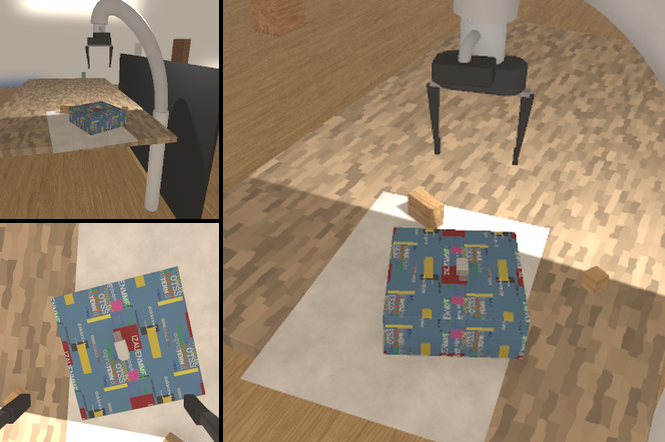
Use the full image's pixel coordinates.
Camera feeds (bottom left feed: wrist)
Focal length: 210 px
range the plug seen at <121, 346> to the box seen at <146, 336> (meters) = 0.043
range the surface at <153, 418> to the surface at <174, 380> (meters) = 0.133
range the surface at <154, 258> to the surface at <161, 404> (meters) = 0.287
